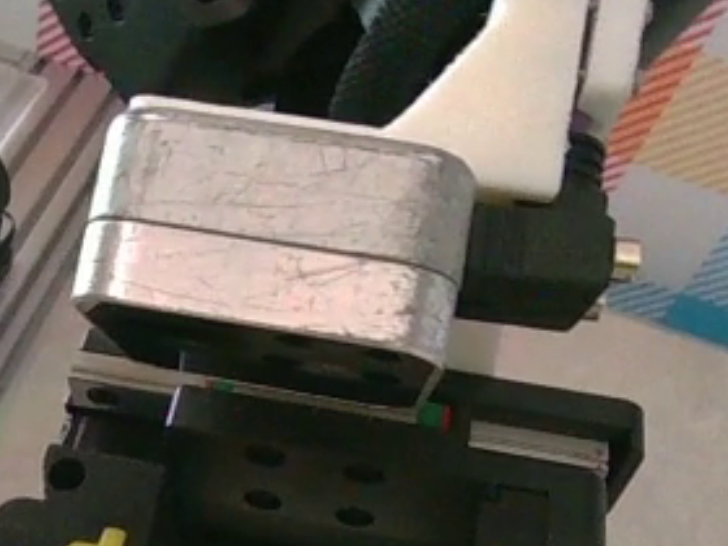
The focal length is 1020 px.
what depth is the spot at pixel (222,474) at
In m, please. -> 0.162 metres.
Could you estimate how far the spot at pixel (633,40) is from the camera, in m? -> 0.128 metres.
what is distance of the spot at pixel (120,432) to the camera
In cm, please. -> 16.7 centimetres.
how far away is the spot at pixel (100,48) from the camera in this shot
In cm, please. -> 24.1 centimetres.
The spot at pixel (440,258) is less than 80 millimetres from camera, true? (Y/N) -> N.
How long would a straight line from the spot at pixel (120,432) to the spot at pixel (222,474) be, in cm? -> 2.0 centimetres.
